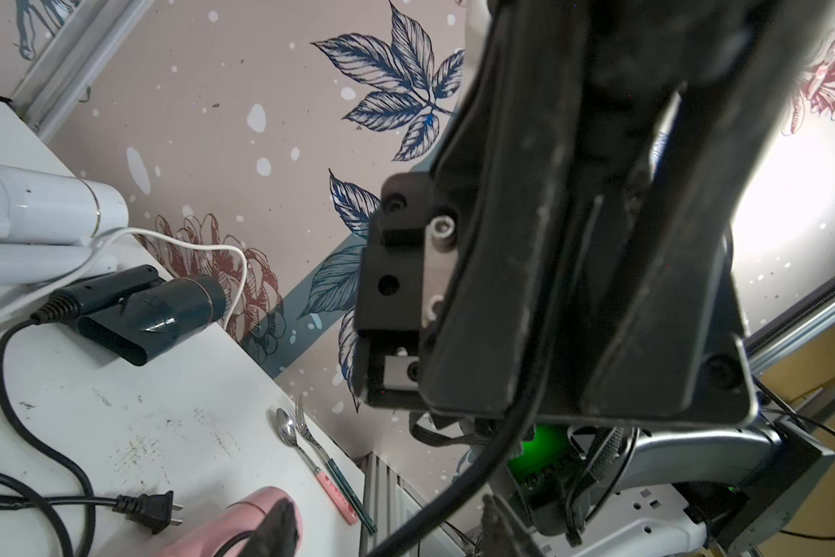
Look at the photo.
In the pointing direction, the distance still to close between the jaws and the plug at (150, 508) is 12.4 cm.
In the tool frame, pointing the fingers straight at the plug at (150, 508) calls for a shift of 18.8 cm left and 17.3 cm down.
